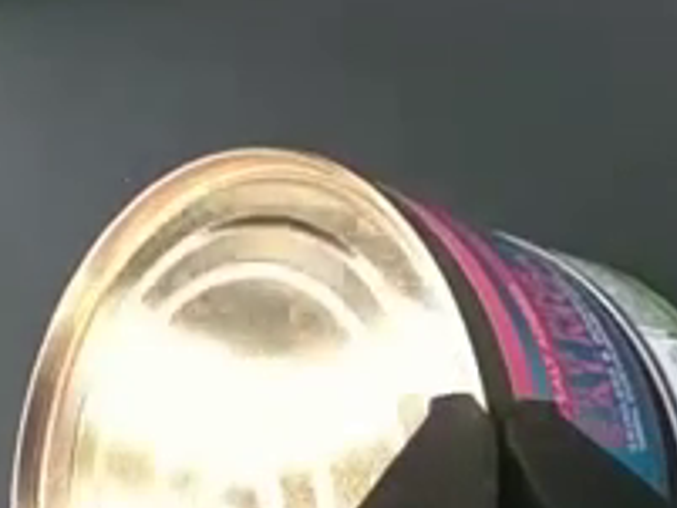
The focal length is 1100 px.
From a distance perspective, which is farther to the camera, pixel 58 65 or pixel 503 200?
pixel 58 65

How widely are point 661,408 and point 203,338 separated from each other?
5.8 centimetres

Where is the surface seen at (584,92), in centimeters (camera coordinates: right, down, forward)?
(4.3, -2.8, 18.9)

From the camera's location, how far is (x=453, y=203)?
8.07 inches

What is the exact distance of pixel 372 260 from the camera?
4.67 inches

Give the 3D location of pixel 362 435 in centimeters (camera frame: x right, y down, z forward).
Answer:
(0.3, 1.9, 11.8)

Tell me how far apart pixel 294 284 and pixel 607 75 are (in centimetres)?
8.7

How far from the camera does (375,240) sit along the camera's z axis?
0.388ft

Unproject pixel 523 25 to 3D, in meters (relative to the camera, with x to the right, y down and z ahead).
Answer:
(0.034, -0.042, 0.199)

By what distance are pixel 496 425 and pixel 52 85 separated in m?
0.23

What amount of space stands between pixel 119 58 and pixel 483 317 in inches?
7.47

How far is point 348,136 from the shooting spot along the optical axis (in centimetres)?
22.5

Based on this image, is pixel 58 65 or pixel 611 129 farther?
pixel 58 65

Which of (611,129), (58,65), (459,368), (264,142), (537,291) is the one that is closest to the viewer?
(459,368)

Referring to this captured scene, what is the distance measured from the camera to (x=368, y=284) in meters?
0.12

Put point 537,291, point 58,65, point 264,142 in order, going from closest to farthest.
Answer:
point 537,291, point 264,142, point 58,65

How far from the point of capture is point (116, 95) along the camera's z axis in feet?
0.92

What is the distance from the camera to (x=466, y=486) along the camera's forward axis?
0.272ft

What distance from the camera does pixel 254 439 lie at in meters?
0.13

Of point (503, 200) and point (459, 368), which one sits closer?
point (459, 368)

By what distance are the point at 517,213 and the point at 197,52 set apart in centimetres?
10.1

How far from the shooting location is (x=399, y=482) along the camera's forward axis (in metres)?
0.08

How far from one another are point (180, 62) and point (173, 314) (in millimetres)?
139
